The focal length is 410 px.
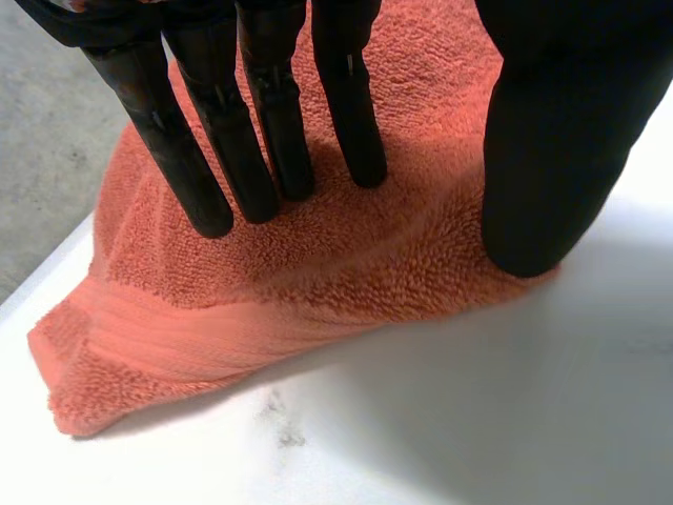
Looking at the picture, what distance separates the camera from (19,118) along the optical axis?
62.1 cm

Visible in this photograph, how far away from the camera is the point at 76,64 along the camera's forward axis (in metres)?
0.68

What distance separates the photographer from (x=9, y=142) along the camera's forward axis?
61.2cm

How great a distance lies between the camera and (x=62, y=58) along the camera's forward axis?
0.66 m

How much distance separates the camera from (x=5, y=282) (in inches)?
23.80

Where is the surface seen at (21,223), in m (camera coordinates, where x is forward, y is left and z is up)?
(0.620, 0.479, 0.049)

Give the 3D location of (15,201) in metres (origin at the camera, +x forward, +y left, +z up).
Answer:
(0.615, 0.485, 0.082)

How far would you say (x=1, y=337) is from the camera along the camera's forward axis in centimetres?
51.1

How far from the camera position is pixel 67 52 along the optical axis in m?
0.67

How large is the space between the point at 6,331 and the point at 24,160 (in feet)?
0.89

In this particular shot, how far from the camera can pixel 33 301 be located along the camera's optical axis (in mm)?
549

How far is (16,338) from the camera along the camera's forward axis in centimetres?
49.4

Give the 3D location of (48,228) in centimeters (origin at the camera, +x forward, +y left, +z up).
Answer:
(64.4, 45.4, 4.3)
